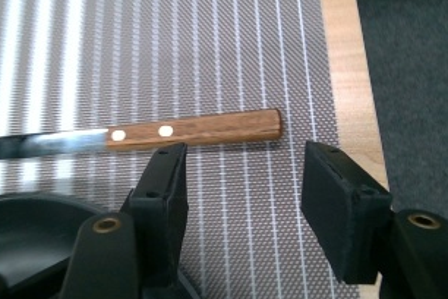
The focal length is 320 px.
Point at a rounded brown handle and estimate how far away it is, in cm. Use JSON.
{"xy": [252, 126], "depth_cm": 16.5}
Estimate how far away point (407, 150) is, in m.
0.824
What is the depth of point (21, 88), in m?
0.203
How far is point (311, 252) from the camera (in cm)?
15.9
